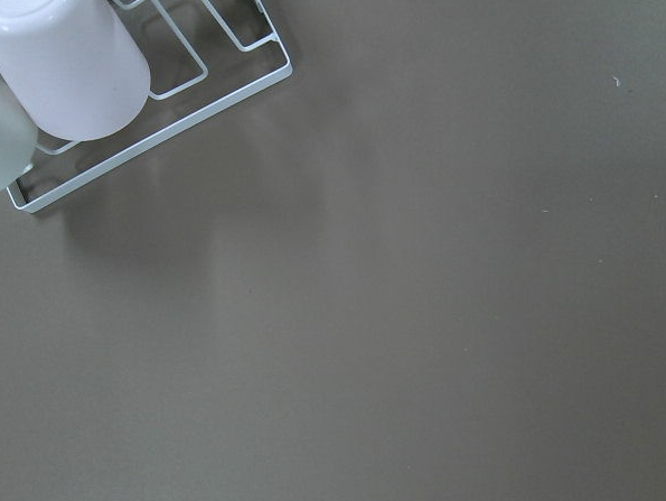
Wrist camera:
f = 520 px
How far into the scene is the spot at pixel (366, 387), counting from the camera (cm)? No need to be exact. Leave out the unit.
36
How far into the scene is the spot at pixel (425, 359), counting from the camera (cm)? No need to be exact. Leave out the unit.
36
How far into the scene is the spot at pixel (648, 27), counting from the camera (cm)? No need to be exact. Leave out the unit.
37
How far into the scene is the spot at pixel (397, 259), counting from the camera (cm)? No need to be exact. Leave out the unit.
37
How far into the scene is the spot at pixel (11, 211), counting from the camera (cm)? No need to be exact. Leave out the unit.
39
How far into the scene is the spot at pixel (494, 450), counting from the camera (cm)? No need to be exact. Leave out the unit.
35
